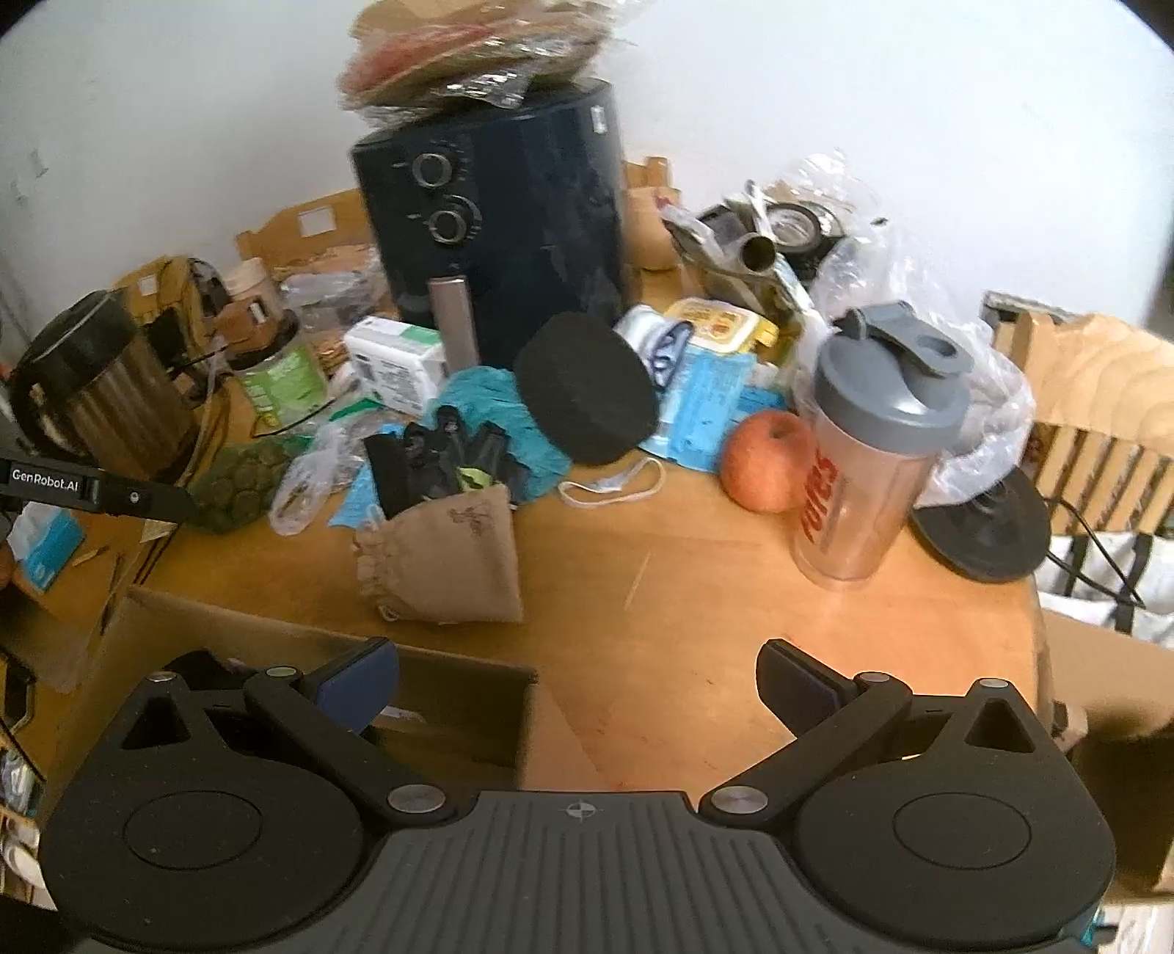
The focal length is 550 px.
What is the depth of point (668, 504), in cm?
44.0
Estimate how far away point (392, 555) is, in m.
0.39
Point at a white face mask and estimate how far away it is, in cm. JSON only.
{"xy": [616, 485], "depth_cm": 45.5}
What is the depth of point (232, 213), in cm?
83.9
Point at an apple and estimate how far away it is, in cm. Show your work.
Position in the image: (768, 459)
Opposite edges: (754, 513), (776, 410)
Size in pixels = √((776 − 754)² + (513 − 410)²) = 105 px
Physical size ≈ 8.0 cm
Distance from the camera = focal length × physical size ÷ size in pixels = 550 × 8.0 ÷ 105 = 41.9 cm
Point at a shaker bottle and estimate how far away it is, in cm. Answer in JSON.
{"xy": [866, 456], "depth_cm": 26.3}
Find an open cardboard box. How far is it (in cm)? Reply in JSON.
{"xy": [456, 706], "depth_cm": 21.6}
